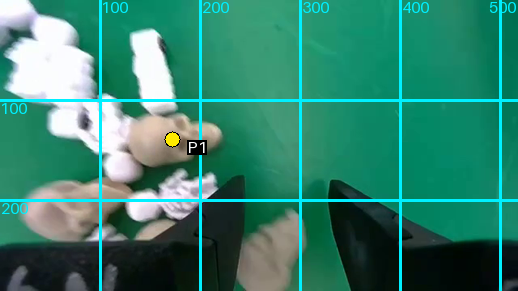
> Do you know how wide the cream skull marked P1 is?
1.9 cm.
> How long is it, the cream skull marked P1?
3.5 cm.
